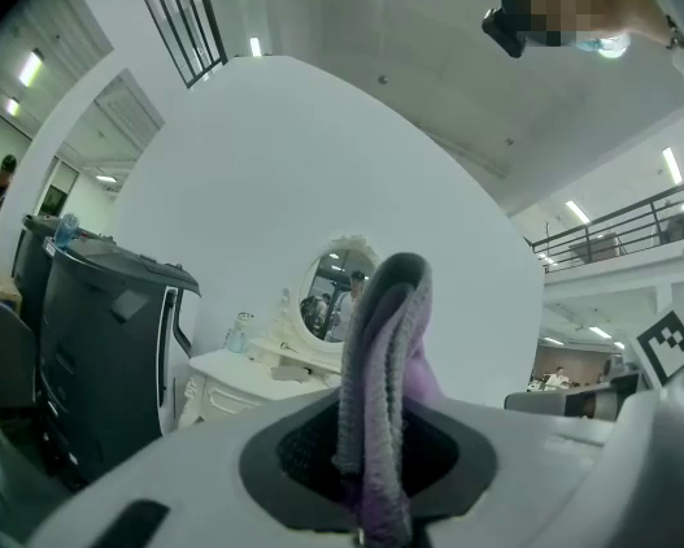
Please compute the straight-line distance between the surface at (517, 357) and the surface at (478, 140). In m, please. Return JSON. -> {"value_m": 4.70}
Checking: how far is the surface at (508, 142) from my camera right now, in m? Return JSON. -> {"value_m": 3.02}
How far away does the surface at (517, 357) sit from the point where this was shot, in m? Return JSON. -> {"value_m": 1.12}
